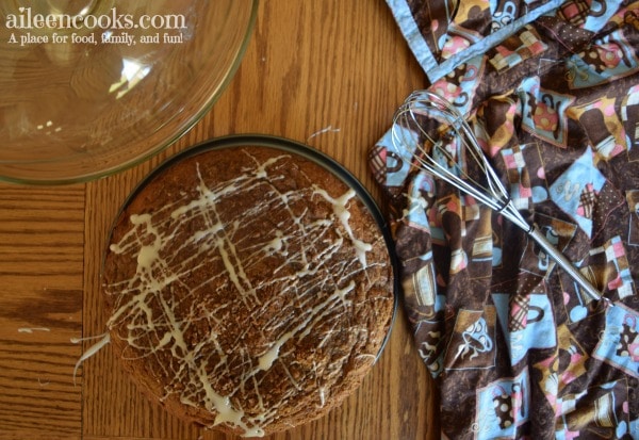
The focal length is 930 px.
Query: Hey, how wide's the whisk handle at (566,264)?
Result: 0.4 inches.
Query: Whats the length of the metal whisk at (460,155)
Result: 9.6 inches.
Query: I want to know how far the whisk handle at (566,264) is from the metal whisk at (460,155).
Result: 5.1 inches.
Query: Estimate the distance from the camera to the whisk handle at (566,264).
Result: 30.9 inches.
